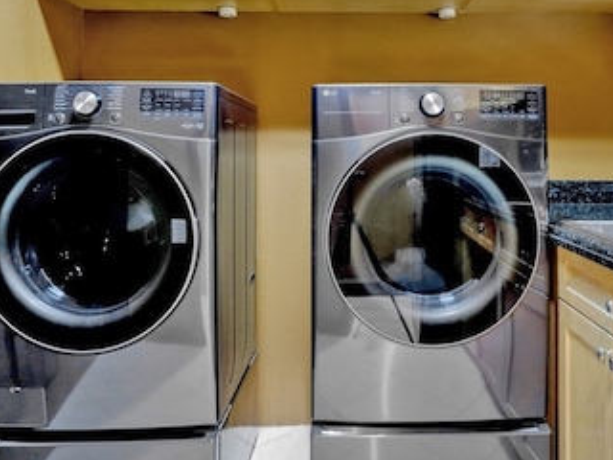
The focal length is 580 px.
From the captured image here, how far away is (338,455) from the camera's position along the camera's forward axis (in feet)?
5.37

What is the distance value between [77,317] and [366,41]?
57.0 inches

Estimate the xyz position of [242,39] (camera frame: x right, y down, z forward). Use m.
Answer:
(-0.25, -0.77, 2.29)

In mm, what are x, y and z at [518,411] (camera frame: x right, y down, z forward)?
(596, 502, 1603)

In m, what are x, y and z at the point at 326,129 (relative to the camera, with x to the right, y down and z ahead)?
(0.06, -0.28, 1.56)

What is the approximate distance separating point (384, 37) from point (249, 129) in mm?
662

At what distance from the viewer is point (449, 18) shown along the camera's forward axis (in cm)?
220

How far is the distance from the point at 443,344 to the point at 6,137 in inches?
50.3

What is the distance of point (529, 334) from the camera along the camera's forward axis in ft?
5.20

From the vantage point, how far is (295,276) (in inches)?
93.6

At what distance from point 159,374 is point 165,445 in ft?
0.64

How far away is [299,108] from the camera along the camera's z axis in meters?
2.30

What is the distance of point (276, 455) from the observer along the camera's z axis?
7.38 ft

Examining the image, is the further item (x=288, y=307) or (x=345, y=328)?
(x=288, y=307)

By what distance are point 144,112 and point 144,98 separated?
0.04 m

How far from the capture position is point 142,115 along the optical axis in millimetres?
1521

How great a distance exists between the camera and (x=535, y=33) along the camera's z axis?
221 cm

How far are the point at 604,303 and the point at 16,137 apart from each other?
5.02ft

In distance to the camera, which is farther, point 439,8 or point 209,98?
point 439,8

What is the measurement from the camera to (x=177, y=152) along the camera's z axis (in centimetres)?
152

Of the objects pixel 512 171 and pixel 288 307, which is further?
pixel 288 307
